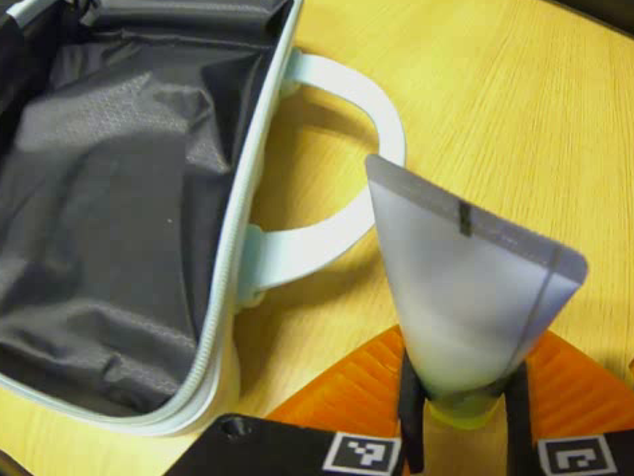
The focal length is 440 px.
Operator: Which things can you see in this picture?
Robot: Open case, tube, gripper, table
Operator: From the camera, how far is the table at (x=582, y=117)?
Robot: 30.6 centimeters
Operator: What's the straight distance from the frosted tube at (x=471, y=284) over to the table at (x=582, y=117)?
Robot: 33.3 centimeters
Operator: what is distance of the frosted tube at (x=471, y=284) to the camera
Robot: 7.3 centimeters
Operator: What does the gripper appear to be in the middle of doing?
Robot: It seems to be holding a tube, perhaps to pack it into the open case.
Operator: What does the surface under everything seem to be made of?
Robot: Wood or wood-look laminate
